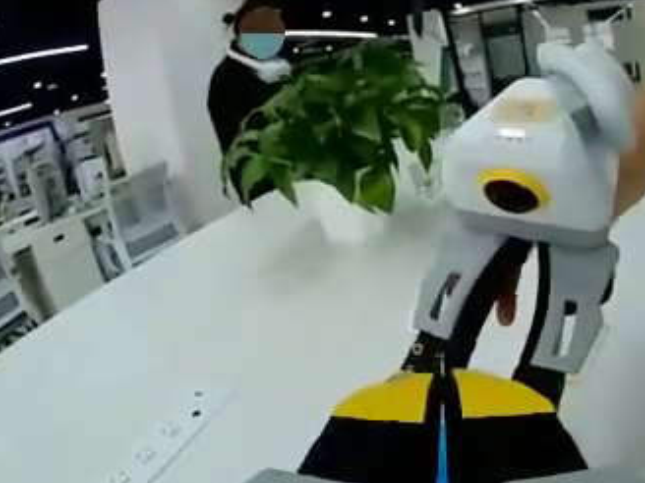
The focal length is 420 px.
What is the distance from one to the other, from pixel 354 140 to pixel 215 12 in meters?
3.222

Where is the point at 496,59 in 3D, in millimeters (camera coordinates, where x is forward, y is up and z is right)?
(4801, 2439, 2252)

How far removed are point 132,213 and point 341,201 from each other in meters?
2.117

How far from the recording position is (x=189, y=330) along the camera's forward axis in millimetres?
579

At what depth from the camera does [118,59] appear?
3.059 metres

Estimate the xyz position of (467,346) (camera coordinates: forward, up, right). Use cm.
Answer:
(18.3, -5.1, 6.5)

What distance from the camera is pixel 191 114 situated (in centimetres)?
300.2

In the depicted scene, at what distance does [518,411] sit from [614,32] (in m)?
6.032

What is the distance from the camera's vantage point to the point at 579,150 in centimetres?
12.5

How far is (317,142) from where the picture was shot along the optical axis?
0.623 meters

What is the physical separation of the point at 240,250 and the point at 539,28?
5.483 metres

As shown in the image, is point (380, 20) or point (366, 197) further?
point (380, 20)

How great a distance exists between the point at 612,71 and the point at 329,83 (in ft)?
1.935

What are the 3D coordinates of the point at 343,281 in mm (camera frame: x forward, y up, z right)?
(601, -58, 29)

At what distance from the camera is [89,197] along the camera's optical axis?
9.303 feet

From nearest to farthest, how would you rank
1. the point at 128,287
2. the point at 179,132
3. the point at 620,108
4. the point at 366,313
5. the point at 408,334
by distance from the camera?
the point at 620,108, the point at 408,334, the point at 366,313, the point at 128,287, the point at 179,132

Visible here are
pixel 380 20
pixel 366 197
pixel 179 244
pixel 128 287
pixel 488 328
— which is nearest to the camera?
pixel 488 328

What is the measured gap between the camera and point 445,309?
0.627 ft

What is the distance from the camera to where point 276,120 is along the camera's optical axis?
0.715 m

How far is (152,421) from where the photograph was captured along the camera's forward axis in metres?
0.397

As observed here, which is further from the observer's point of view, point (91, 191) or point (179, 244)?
point (91, 191)

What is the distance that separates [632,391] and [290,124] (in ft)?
1.909

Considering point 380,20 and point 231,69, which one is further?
point 380,20
